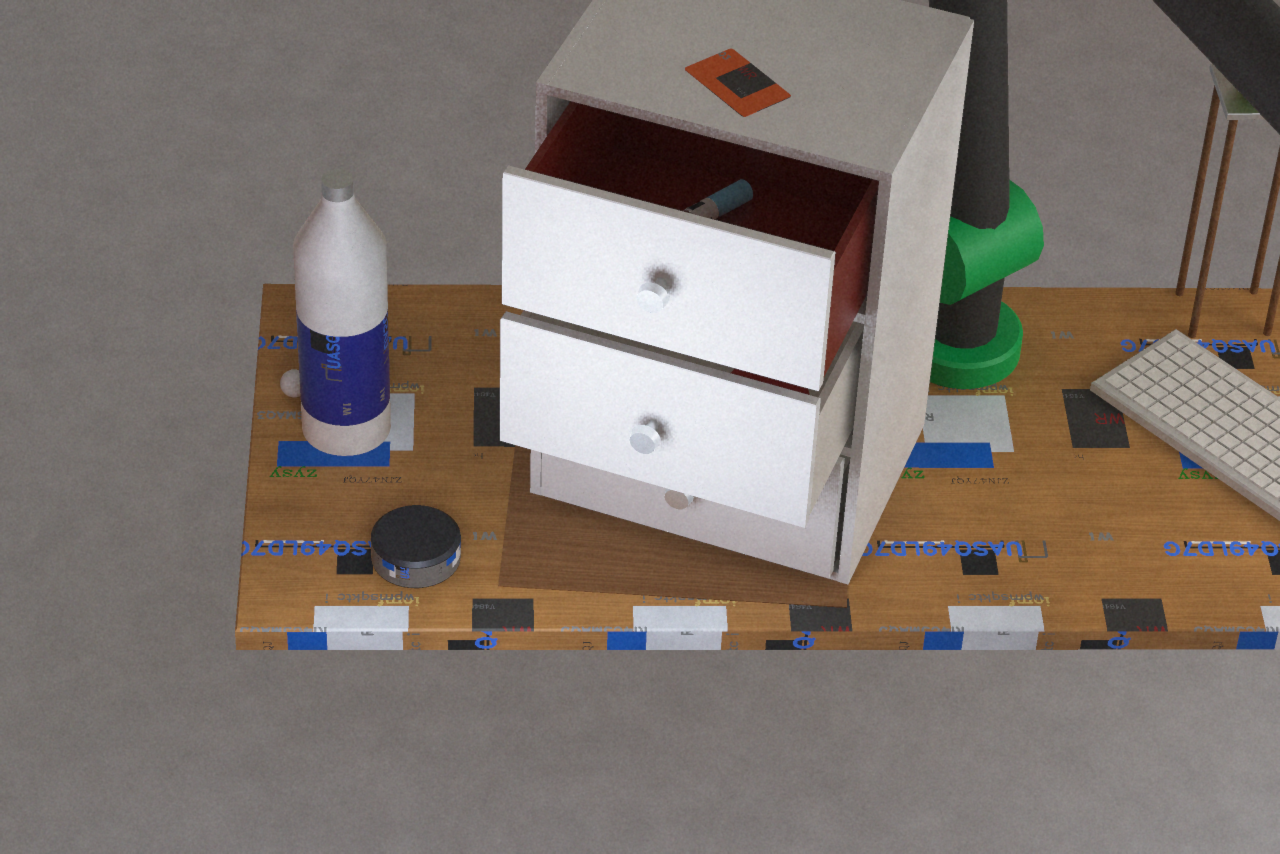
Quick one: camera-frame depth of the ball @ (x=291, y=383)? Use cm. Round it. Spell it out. Three hundred twenty-eight centimetres
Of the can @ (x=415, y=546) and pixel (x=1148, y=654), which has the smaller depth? The can @ (x=415, y=546)
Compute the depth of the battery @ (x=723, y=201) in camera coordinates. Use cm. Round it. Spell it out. Two hundred ninety-eight centimetres
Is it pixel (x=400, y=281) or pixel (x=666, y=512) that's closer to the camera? Pixel (x=666, y=512)
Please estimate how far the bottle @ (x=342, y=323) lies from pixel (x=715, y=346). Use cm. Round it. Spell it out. Forty-five centimetres
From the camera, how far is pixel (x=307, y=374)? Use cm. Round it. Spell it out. Three hundred eighteen centimetres
